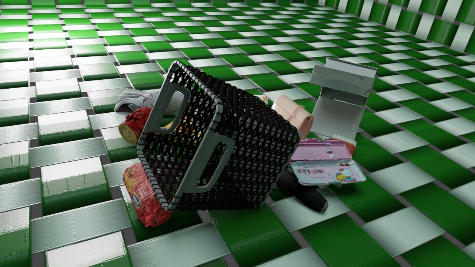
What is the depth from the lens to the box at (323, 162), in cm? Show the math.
Edges: (289, 164), (354, 160)
Real size across the view ≈ 17.1 cm
Apparent size = √((354 − 289)² + (164 − 160)²) = 65 px
Focal length ≈ 340 px
Distance = focal length × real size ÷ apparent size = 340 × 17.1 ÷ 65 = 89.4 cm
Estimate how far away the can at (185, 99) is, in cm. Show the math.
Edges: (178, 84), (182, 112)
Real size across the view ≈ 10.2 cm
Apparent size = √((182 − 178)² + (112 − 84)²) = 28 px
Distance = focal length × real size ÷ apparent size = 340 × 10.2 ÷ 28 = 123.9 cm
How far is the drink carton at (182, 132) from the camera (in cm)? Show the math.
Edges: (163, 127), (196, 127)
Real size across the view ≈ 10.0 cm
Apparent size = 196 − 163 = 33 px
Distance = focal length × real size ÷ apparent size = 340 × 10.0 ÷ 33 = 103.0 cm
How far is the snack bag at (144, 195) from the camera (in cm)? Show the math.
Edges: (125, 169), (162, 224)
Real size across the view ≈ 15.0 cm
Apparent size = √((162 − 125)² + (224 − 169)²) = 66 px
Distance = focal length × real size ÷ apparent size = 340 × 15.0 ÷ 66 = 77.3 cm
